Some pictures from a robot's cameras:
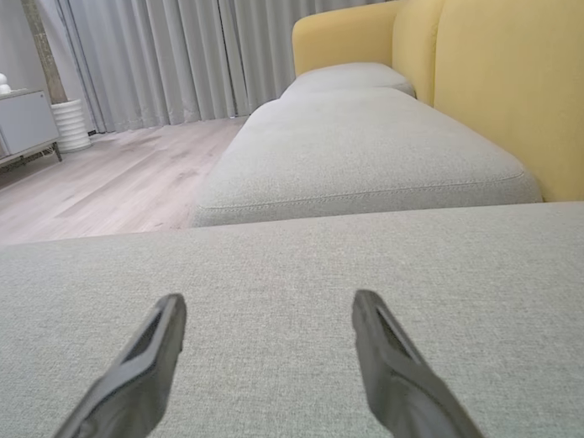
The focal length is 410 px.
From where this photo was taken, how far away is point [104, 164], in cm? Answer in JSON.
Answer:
{"result_cm": 264}
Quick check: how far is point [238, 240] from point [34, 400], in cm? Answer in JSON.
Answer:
{"result_cm": 23}
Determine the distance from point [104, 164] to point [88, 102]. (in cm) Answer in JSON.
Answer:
{"result_cm": 153}
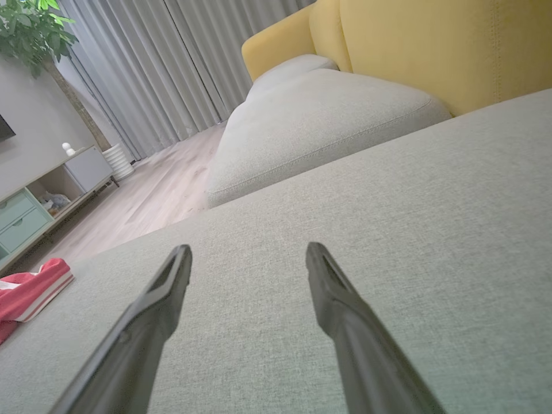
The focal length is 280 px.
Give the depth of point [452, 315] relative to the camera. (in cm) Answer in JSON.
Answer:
{"result_cm": 17}
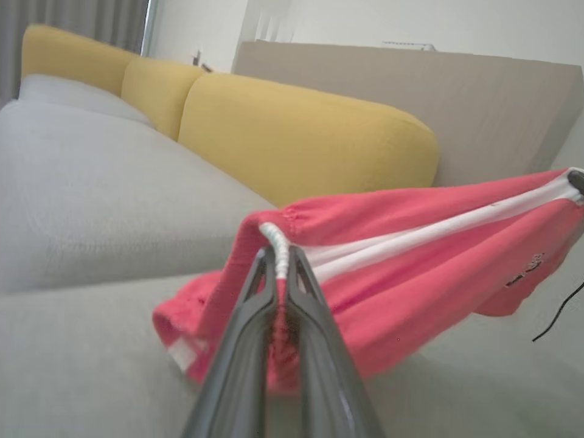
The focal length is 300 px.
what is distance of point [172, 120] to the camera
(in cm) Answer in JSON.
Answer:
{"result_cm": 148}
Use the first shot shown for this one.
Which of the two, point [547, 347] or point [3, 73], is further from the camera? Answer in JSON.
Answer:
{"result": "point [3, 73]"}
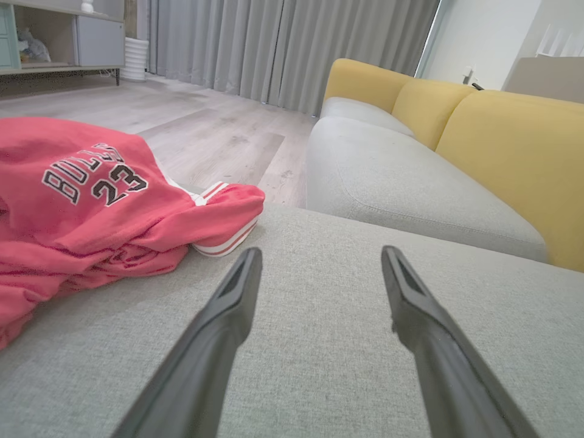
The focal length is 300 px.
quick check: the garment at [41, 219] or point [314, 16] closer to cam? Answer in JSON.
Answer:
{"result": "garment at [41, 219]"}
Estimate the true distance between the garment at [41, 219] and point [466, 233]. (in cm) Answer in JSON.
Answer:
{"result_cm": 70}
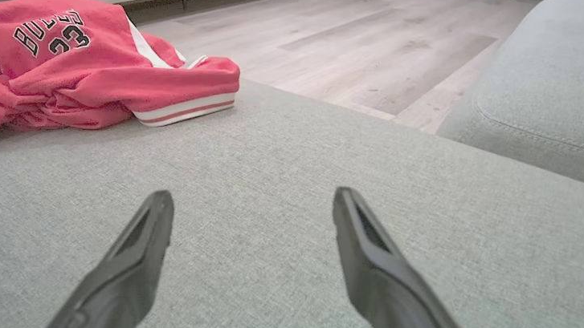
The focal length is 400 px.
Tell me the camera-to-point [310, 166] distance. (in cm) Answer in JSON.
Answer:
{"result_cm": 30}
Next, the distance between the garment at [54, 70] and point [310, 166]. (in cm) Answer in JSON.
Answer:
{"result_cm": 23}
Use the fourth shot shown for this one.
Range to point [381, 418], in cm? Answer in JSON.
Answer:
{"result_cm": 18}
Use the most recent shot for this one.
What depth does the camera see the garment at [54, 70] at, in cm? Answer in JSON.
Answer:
{"result_cm": 31}
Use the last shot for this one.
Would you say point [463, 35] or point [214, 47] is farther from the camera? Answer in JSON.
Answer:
{"result": "point [463, 35]"}
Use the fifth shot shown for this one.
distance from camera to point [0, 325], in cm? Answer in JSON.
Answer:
{"result_cm": 17}
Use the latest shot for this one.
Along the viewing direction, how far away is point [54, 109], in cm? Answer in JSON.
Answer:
{"result_cm": 32}
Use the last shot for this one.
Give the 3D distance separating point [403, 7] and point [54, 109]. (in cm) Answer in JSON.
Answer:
{"result_cm": 268}
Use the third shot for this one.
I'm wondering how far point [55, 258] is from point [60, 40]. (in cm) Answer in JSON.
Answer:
{"result_cm": 240}
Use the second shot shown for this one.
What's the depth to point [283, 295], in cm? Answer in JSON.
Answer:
{"result_cm": 22}
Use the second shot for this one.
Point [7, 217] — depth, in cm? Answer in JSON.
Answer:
{"result_cm": 171}
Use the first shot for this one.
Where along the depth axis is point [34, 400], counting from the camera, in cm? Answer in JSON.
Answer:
{"result_cm": 22}
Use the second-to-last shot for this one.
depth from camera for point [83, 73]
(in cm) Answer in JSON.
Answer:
{"result_cm": 267}
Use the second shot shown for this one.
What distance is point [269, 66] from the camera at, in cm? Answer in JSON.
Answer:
{"result_cm": 267}
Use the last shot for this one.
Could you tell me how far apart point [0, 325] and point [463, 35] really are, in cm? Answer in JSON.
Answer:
{"result_cm": 229}
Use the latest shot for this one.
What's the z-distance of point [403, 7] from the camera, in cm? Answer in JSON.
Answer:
{"result_cm": 265}
